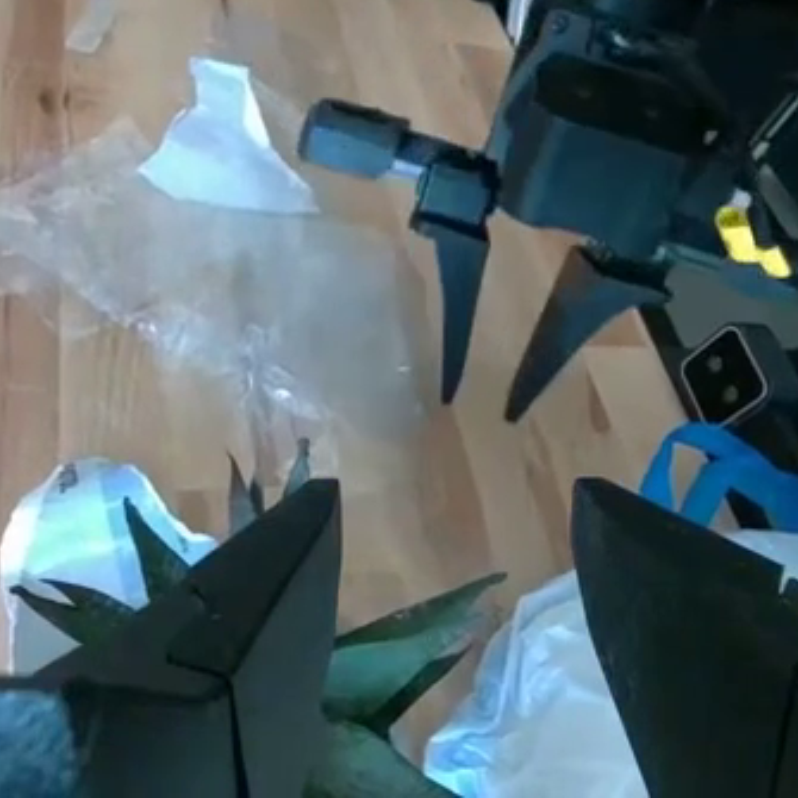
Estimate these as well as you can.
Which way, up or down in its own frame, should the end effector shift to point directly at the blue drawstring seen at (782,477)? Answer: Shift down.
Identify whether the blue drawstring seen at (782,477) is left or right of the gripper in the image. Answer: That's right.
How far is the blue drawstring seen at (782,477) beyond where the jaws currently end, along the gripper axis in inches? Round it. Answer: 9 inches in the pointing direction.
